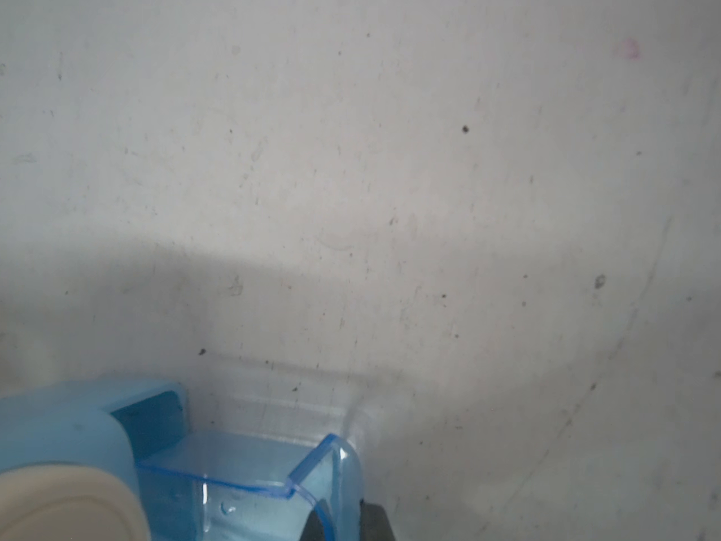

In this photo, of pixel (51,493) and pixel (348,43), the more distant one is pixel (348,43).
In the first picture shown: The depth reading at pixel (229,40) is 0.109 m.
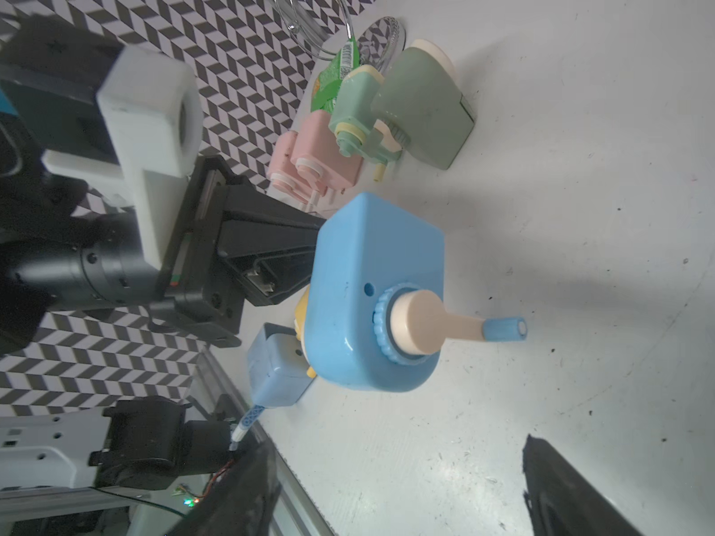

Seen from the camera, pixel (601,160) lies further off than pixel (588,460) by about 0.040 m.
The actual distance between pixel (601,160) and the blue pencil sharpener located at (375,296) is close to 0.181 m.
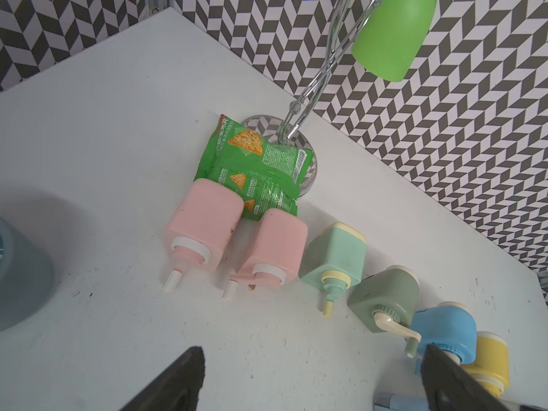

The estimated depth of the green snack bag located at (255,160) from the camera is 0.309 m.
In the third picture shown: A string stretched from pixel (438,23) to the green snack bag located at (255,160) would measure 0.352 m.
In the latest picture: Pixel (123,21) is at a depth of 0.439 m.
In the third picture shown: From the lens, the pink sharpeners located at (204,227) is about 0.224 m away.
